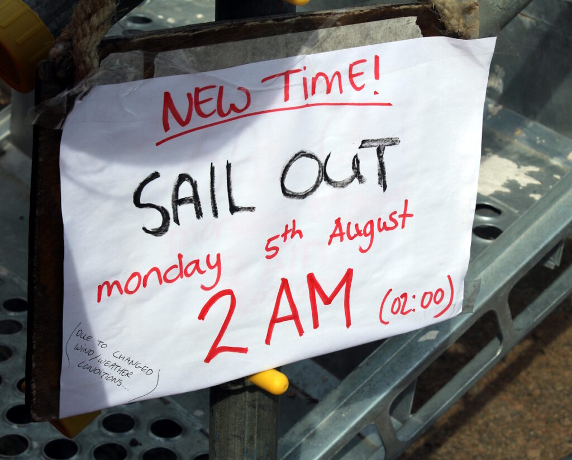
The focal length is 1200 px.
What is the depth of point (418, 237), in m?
0.893
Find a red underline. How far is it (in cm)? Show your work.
Location: (270, 111)
Edge pixels: (155, 143), (390, 102)
Span in the image = sqrt((390 - 155)^2 + (143 - 102)^2) = 239 px
Physical span: about 15.7 cm
Distance = focal length * physical span / span in the image = 1200 * 15.7 / 239 = 78.8 cm
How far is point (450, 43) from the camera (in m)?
0.855
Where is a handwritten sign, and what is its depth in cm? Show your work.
Location: (266, 216)
Edge pixels: (63, 308), (482, 105)
Span in the image = sqrt((482 - 63)^2 + (308 - 105)^2) = 466 px
Physical span: about 31.3 cm
Distance = focal length * physical span / span in the image = 1200 * 31.3 / 466 = 80.6 cm
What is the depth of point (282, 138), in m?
0.798
